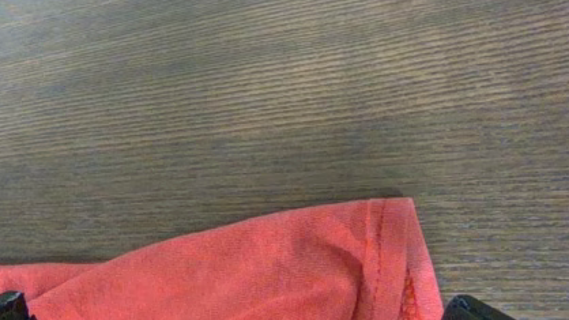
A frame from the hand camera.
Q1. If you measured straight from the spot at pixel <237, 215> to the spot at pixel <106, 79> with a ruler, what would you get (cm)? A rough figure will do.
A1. 10 cm.

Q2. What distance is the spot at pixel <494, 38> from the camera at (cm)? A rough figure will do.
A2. 18 cm.

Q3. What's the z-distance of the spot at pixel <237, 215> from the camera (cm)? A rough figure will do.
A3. 17 cm.

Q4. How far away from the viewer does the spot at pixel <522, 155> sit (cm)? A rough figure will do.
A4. 16 cm.

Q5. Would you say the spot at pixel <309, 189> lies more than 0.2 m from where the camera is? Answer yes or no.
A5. No.

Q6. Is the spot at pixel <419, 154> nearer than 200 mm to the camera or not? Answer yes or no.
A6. Yes.

